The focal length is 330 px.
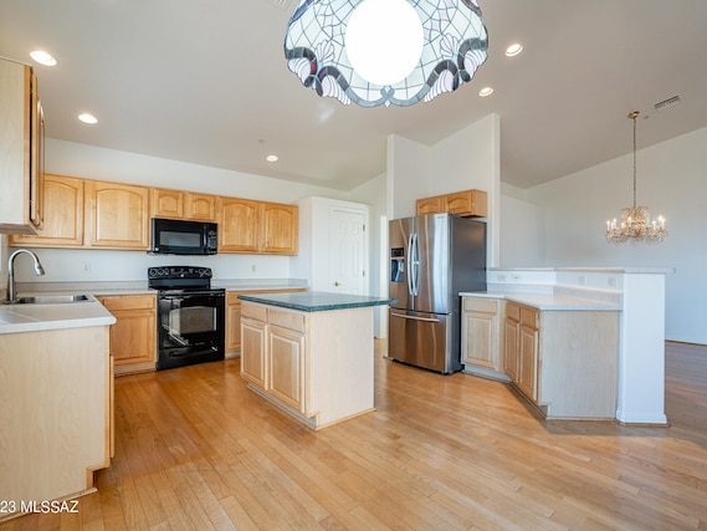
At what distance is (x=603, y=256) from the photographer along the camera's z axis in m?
6.17

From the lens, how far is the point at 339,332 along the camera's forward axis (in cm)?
257

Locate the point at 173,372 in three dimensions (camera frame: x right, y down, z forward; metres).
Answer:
(-2.00, 1.19, 3.82)

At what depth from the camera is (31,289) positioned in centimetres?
369

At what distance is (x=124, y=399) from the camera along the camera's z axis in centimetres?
301

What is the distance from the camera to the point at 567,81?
3596 millimetres

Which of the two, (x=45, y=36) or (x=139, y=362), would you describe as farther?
(x=139, y=362)

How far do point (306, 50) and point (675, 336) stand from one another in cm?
706

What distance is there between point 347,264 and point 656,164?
5564 mm

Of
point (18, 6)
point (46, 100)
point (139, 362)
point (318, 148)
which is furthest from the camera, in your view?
point (318, 148)

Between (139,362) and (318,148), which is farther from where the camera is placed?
(318,148)

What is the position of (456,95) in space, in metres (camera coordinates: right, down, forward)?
(1.13, -1.86, 3.60)

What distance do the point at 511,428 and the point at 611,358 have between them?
0.96 meters

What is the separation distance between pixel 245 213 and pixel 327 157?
4.59 ft

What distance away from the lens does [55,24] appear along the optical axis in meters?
2.36

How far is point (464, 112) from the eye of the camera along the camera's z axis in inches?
157

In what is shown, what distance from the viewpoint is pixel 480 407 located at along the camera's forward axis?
2.81 metres

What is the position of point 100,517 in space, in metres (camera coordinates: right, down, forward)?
(-1.16, 1.16, 1.59)

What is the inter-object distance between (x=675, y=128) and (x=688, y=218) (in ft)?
4.73

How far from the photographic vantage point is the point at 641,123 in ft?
15.5

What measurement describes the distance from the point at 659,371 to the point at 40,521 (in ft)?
12.6

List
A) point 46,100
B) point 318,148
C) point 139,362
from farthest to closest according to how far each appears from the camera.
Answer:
1. point 318,148
2. point 139,362
3. point 46,100

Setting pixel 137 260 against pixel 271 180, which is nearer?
pixel 137 260
